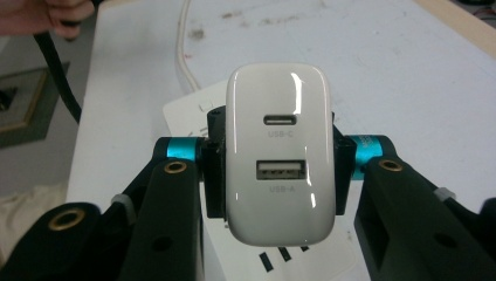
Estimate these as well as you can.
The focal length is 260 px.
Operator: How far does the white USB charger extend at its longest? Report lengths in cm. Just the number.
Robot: 6.0
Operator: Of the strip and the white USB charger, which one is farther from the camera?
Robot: strip
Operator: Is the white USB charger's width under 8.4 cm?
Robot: yes
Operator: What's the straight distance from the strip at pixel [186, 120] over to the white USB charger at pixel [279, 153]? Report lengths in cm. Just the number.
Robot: 18.8
